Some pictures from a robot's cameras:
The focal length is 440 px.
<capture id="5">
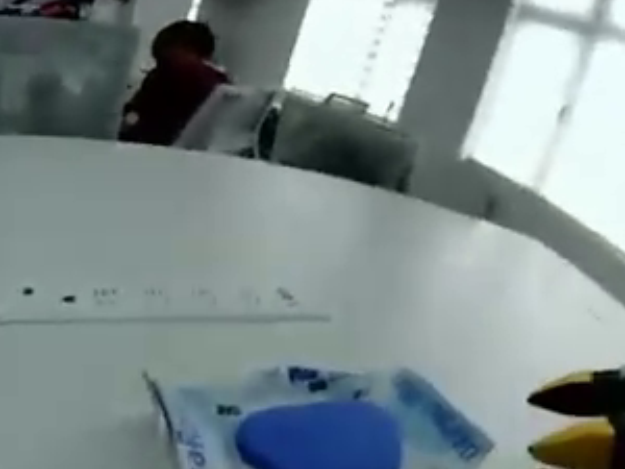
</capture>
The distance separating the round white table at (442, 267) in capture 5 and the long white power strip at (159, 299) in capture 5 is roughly 18.3 inches.
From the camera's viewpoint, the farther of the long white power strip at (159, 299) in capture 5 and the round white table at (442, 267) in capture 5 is the round white table.
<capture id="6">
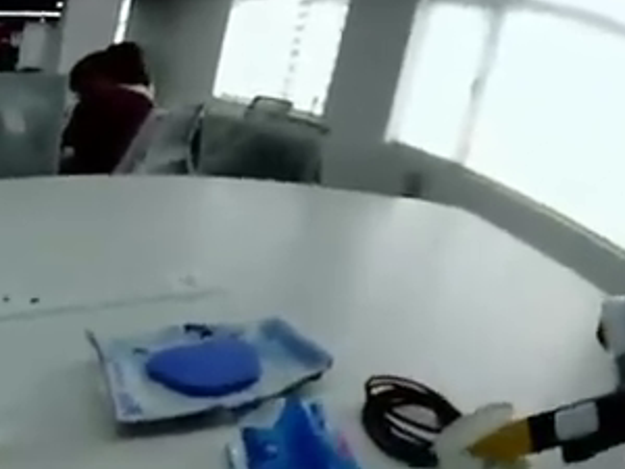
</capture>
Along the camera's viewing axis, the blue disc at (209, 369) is 14.4 inches out.
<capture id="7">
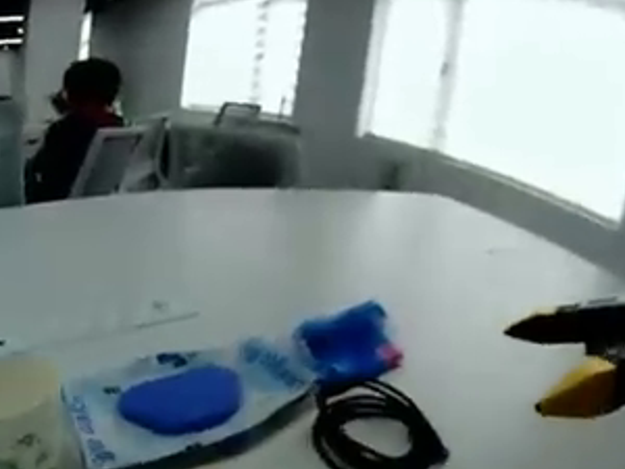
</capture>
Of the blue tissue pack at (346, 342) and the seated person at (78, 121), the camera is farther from the seated person.
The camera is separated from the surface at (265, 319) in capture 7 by 20.1 inches.
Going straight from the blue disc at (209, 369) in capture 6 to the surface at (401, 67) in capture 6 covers 119.7 inches.
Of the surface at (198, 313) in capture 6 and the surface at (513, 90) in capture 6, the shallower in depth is the surface at (198, 313) in capture 6.
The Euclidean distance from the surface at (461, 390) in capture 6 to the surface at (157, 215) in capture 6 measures 22.3 inches.
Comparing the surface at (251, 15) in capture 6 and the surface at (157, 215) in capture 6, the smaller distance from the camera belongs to the surface at (157, 215) in capture 6.
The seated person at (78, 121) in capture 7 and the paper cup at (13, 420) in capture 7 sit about 65.0 inches from each other.
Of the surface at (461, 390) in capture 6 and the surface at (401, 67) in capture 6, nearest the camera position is the surface at (461, 390) in capture 6.
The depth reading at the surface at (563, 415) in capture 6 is 9.9 inches.
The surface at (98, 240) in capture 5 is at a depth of 15.6 inches.
